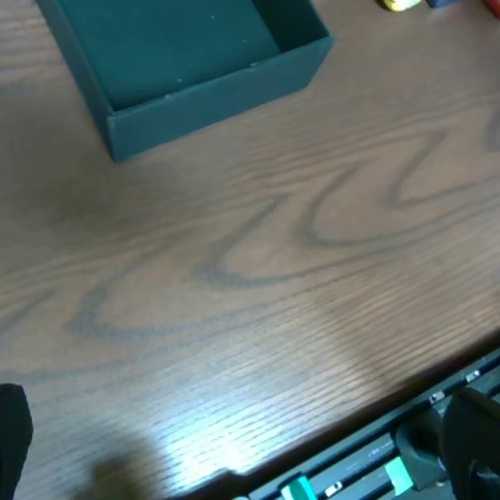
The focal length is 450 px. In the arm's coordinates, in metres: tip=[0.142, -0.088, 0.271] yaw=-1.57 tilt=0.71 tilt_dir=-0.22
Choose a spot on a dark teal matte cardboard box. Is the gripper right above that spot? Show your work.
Dark teal matte cardboard box: pixel (178, 61)
Going straight down, the gripper lands at: (165, 371)
Error right in the image ≈ -0.001 m
Error up in the image ≈ 0.284 m
Image right, in the arm's axes = (cos(yaw), sin(yaw)) = (cos(-1.57), sin(-1.57)) = (0.001, -1.000)
Image up, in the arm's axes = (-sin(yaw), cos(yaw)) = (1.000, 0.001)
Move = error right × image right + error up × image up = -0.001 × (0.001, -1.000) + 0.284 × (1.000, 0.001) = (0.284, 0.001) m
Goal = tip + move = (0.142, -0.088) + (0.284, 0.001) = (0.426, -0.087) m
Length of the move = √(0.284² + 0.001²) = 0.284 m
Lined up (within 0.02 m)? 0.284 ≥ 0.02, so no
